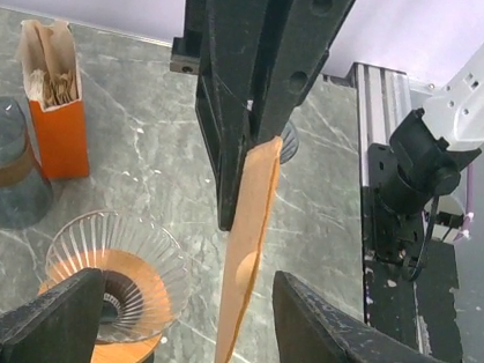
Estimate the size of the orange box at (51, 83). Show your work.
Physical size: about 17.6 cm
Endpoints: (42, 25), (68, 178)
Size in the image = sqrt((68 - 42)^2 + (178 - 25)^2) = 155 px
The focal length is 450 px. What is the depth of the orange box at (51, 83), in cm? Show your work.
Depth = focal length * physical size / size in the image = 450 * 17.6 / 155 = 51.1 cm
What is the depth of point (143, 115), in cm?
65.0
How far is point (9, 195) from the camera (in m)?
0.48
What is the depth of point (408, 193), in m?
0.56
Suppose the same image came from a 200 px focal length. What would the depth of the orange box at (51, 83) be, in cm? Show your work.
Depth = focal length * physical size / size in the image = 200 * 17.6 / 155 = 22.7 cm
